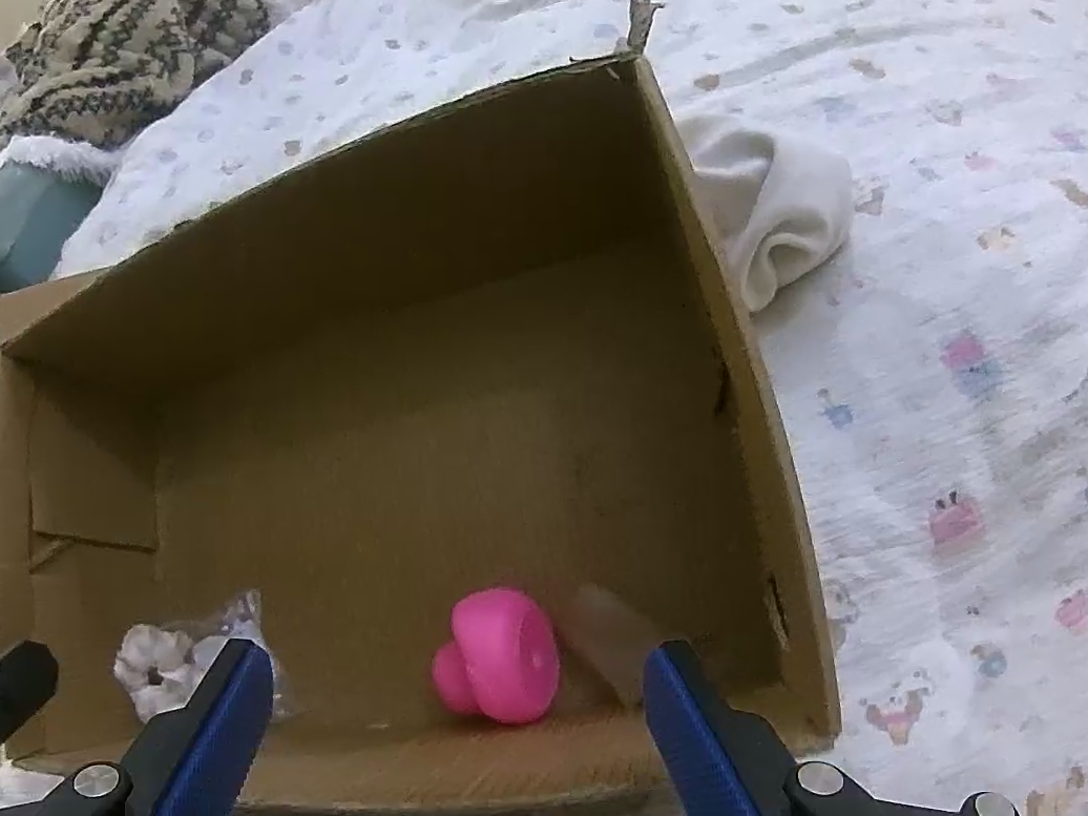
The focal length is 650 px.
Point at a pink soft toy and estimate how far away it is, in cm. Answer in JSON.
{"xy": [499, 669], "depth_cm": 19.5}
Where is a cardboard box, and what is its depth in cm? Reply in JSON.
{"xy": [458, 357], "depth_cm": 26.3}
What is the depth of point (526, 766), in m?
0.15
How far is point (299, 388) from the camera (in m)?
0.29
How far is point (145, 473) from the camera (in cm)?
31.1
